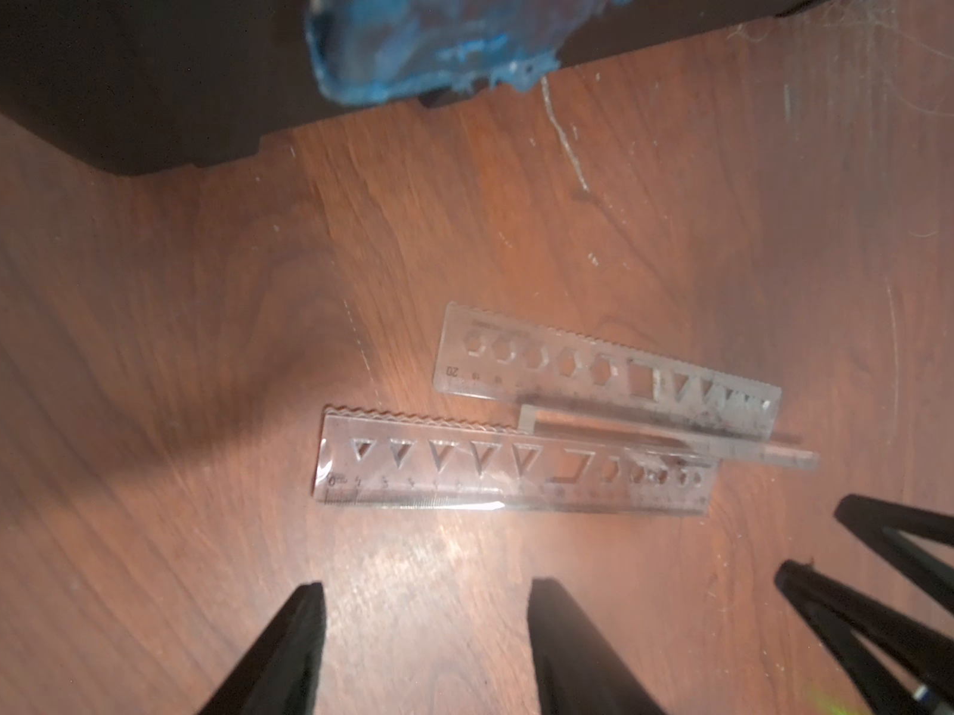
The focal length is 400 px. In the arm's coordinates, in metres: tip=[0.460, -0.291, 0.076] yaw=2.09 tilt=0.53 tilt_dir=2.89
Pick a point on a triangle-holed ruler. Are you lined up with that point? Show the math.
Triangle-holed ruler: at (511, 474)
Spot straight below the gripper: (374, 495)
Error right in the image ≈ 0.058 m
Error up in the image ≈ -0.001 m
Image right, in the arm's axes = (cos(yaw), sin(yaw)) = (cos(2.09), sin(2.09)) = (-0.496, 0.868)
Image up, in the arm's axes = (-sin(yaw), cos(yaw)) = (-0.868, -0.496)
Move = error right × image right + error up × image up = 0.058 × (-0.496, 0.868) + (-0.001) × (-0.868, -0.496) = (-0.028, 0.051) m
New position = tip + move = (0.460, -0.291) + (-0.028, 0.051) = (0.432, -0.240) m
Length of the move = √((-0.028)² + 0.051²) = 0.058 m
Lined up (within 0.02 m)? 0.058 ≥ 0.02, so no
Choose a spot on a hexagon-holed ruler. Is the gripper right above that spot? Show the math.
Hexagon-holed ruler: at (604, 371)
Spot straight below the gripper: (374, 495)
Error right in the image ≈ 0.105 m
Error up in the image ≈ 0.038 m
Image right, in the arm's axes = (cos(yaw), sin(yaw)) = (cos(2.09), sin(2.09)) = (-0.496, 0.868)
Image up, in the arm's axes = (-sin(yaw), cos(yaw)) = (-0.868, -0.496)
Move = error right × image right + error up × image up = 0.105 × (-0.496, 0.868) + 0.038 × (-0.868, -0.496) = (-0.085, 0.072) m
New position = tip + move = (0.460, -0.291) + (-0.085, 0.072) = (0.375, -0.219) m
Length of the move = √((-0.085)² + 0.072²) = 0.111 m
Lined up (within 0.02 m)? 0.111 ≥ 0.02, so no
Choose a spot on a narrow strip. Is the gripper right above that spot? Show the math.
Narrow strip: at (672, 443)
Spot straight below the gripper: (374, 495)
Error right in the image ≈ 0.153 m
Error up in the image ≈ 0.001 m
Image right, in the arm's axes = (cos(yaw), sin(yaw)) = (cos(2.09), sin(2.09)) = (-0.496, 0.868)
Image up, in the arm's axes = (-sin(yaw), cos(yaw)) = (-0.868, -0.496)
Move = error right × image right + error up × image up = 0.153 × (-0.496, 0.868) + 0.001 × (-0.868, -0.496) = (-0.077, 0.132) m
New position = tip + move = (0.460, -0.291) + (-0.077, 0.132) = (0.383, -0.159) m
Length of the move = √((-0.077)² + 0.132²) = 0.153 m
Lined up (within 0.02 m)? 0.153 ≥ 0.02, so no
